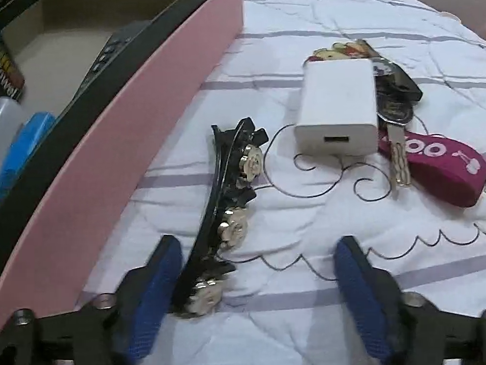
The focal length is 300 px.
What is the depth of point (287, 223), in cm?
12.7
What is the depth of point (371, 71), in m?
0.145
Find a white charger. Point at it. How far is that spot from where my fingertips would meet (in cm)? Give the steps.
Where the fingertips would meet: at (259, 249), depth ≈ 12.9 cm
White charger: at (337, 117), depth ≈ 13.3 cm
Ahead = object depth - fingertip depth = 13.3 - 12.9 = 0.4 cm
Right of the fingertips ≈ 3.5 cm
Down from the fingertips ≈ -5.8 cm
Distance = √(ahead² + right² + down²) = √(0.4² + 3.5² + (-5.8)²) = 6.8 cm
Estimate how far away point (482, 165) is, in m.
0.118
